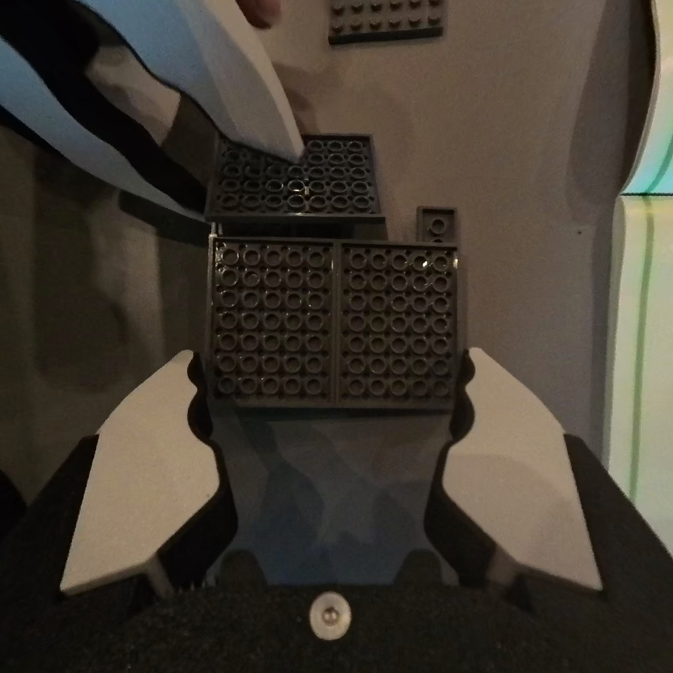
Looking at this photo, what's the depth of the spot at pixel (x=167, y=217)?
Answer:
Estimated at 0.166m.
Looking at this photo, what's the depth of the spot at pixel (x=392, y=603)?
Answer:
Estimated at 0.047m.
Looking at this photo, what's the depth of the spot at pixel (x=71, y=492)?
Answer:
Estimated at 0.068m.
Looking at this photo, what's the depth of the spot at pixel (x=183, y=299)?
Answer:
Estimated at 0.160m.
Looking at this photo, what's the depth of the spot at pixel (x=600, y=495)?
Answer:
Estimated at 0.069m.
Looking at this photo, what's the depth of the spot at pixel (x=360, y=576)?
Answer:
Estimated at 0.134m.
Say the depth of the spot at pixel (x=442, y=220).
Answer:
Approximately 0.145m.
